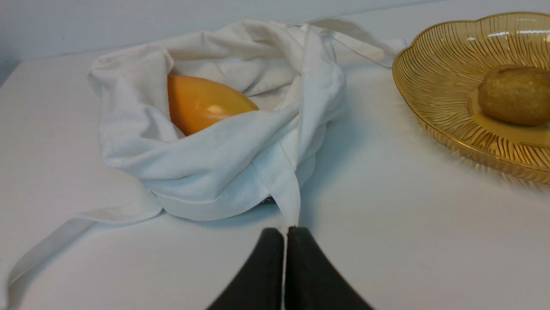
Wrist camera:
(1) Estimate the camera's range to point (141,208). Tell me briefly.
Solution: Depth: 31.4 centimetres.
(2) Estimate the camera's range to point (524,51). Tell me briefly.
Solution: Depth: 40.7 centimetres.
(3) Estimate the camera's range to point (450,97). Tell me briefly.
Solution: Depth: 37.8 centimetres.
